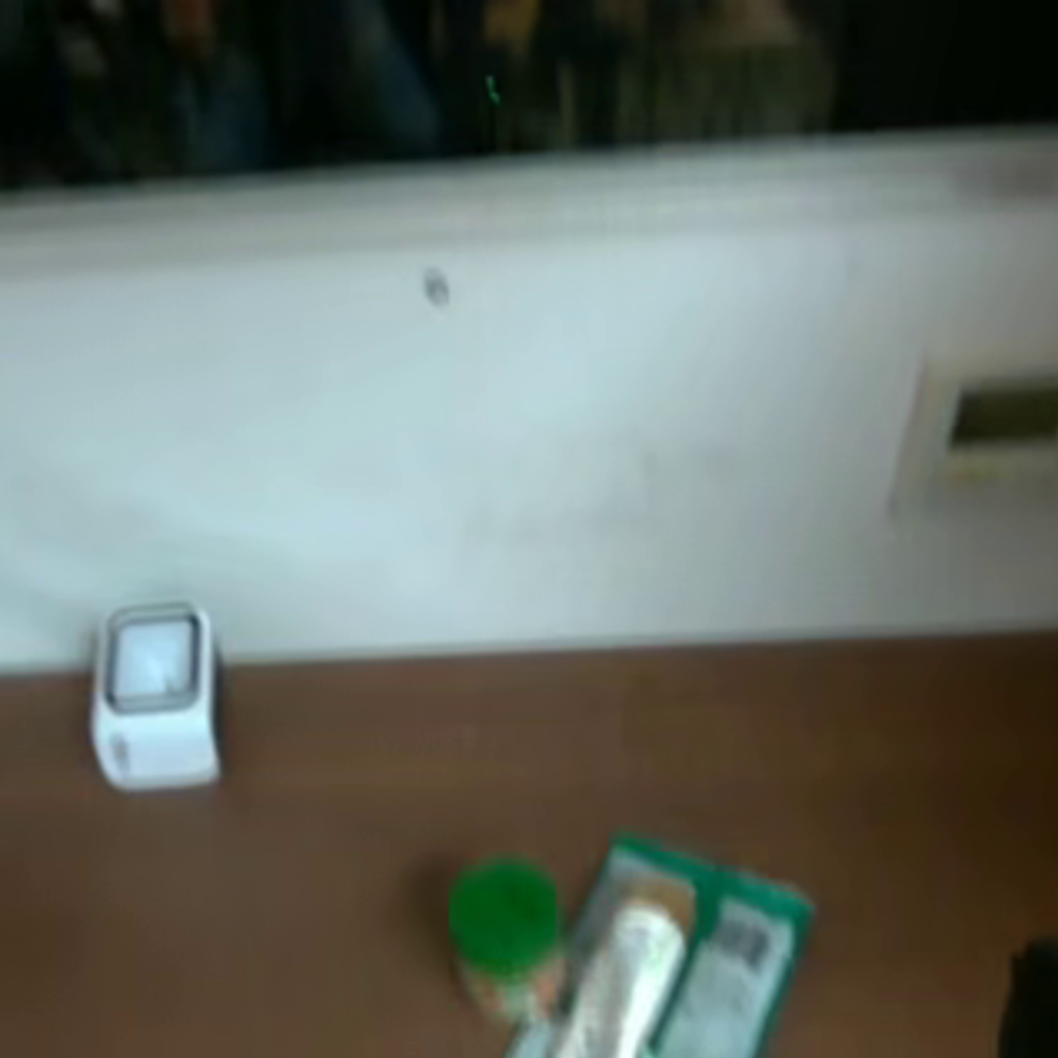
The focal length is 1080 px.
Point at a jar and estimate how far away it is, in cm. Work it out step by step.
Pixel: (504, 903)
Edge pixels: (499, 859), (515, 1018)
Apparent size = √((515 - 499)² + (1018 - 859)²) = 160 px
Real size ≈ 9.9 cm
Depth = focal length · real size / apparent size = 1080 · 9.9 / 160 = 66.8 cm
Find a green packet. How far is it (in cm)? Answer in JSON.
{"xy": [750, 913], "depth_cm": 70.9}
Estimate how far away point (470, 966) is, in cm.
63.9
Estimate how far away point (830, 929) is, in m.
0.710
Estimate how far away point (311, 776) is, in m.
0.827
